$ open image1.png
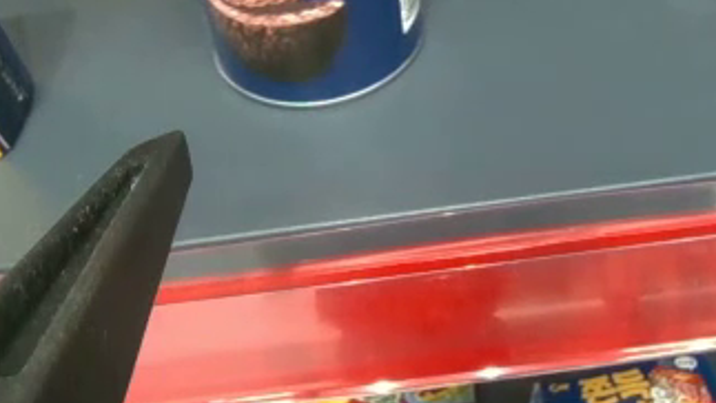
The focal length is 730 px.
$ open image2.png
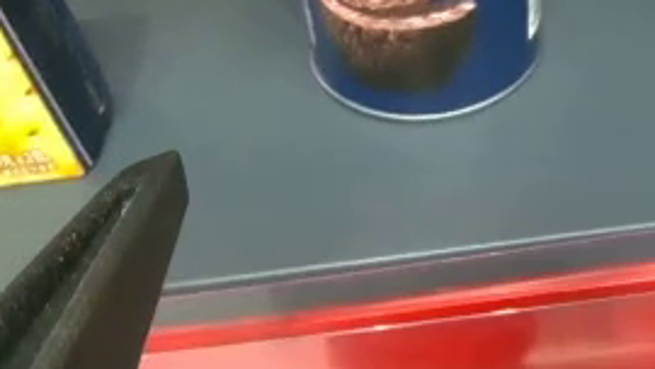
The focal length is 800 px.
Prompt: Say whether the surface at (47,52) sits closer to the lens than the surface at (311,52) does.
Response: yes

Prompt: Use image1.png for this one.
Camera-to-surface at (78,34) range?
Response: 25.8 centimetres

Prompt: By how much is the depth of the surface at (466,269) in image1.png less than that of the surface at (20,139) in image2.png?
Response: 3.3 centimetres

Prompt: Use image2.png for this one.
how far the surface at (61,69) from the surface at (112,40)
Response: 5.5 centimetres

